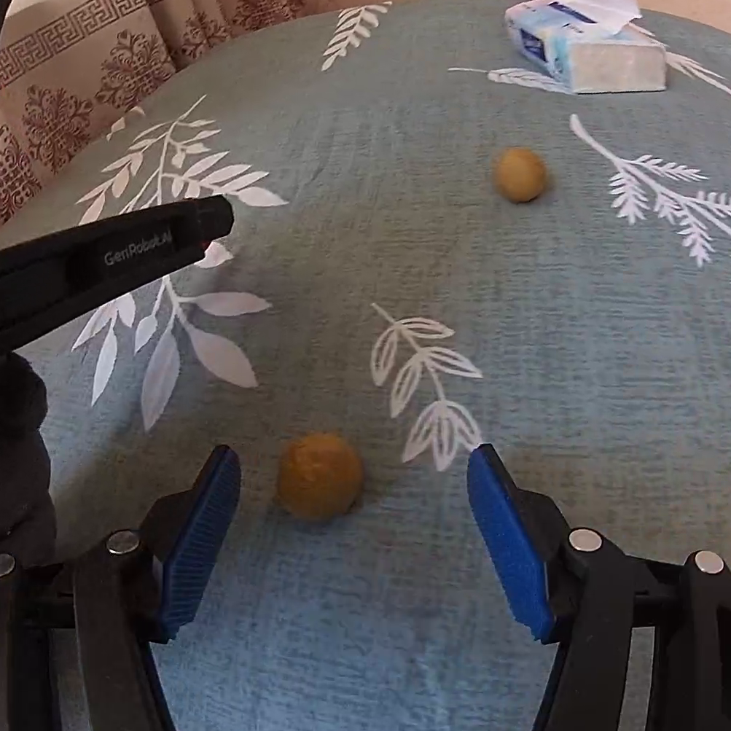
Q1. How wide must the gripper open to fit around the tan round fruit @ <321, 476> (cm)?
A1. 2.6 centimetres

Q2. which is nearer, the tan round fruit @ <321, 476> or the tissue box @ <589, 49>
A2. the tan round fruit

